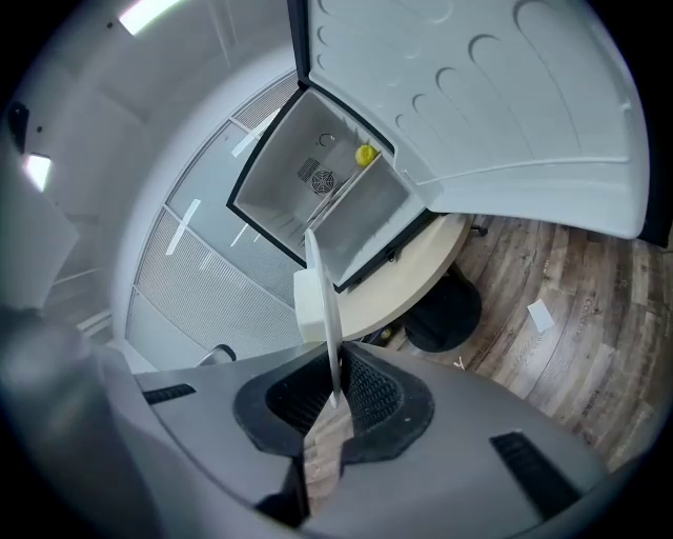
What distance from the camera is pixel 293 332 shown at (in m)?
1.60

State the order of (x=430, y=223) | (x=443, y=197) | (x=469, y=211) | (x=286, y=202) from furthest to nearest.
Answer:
(x=286, y=202)
(x=430, y=223)
(x=443, y=197)
(x=469, y=211)

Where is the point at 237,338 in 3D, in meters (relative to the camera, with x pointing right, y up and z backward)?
(-1.108, -0.807, -1.492)

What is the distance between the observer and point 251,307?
1.48 m

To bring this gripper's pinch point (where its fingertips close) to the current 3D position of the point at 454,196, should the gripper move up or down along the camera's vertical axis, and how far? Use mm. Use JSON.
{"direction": "up", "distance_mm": 179}

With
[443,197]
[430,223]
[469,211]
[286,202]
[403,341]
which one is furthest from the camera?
[403,341]

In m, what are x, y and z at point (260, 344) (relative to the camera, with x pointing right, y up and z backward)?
(-0.859, -0.882, -1.556)

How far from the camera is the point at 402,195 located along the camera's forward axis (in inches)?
19.88

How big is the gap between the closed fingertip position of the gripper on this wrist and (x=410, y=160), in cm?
32.7

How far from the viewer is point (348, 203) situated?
1.918ft

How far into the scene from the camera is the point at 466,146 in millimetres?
157

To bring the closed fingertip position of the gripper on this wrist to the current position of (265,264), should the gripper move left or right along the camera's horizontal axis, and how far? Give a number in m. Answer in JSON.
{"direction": "left", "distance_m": 0.684}

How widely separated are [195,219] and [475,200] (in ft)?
6.46

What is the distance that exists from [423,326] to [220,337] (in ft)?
6.44

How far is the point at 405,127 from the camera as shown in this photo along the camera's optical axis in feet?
0.70

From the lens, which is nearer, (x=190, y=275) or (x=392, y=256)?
(x=392, y=256)

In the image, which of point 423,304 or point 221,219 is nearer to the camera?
point 423,304

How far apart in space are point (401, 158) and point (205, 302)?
1.97 meters

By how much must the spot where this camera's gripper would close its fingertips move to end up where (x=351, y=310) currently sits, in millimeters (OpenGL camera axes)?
(48, -78, -349)

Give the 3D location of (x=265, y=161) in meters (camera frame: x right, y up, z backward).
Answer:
(-0.201, 0.289, -0.376)

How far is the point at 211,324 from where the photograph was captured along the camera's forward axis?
55.70 inches

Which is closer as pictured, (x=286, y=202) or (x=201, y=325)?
(x=286, y=202)

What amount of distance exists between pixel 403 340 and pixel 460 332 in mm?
404

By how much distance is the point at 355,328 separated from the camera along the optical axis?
1.244ft

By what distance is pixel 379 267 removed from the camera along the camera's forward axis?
1.582 ft

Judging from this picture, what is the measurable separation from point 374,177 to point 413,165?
292mm

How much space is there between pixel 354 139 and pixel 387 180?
18.5 cm
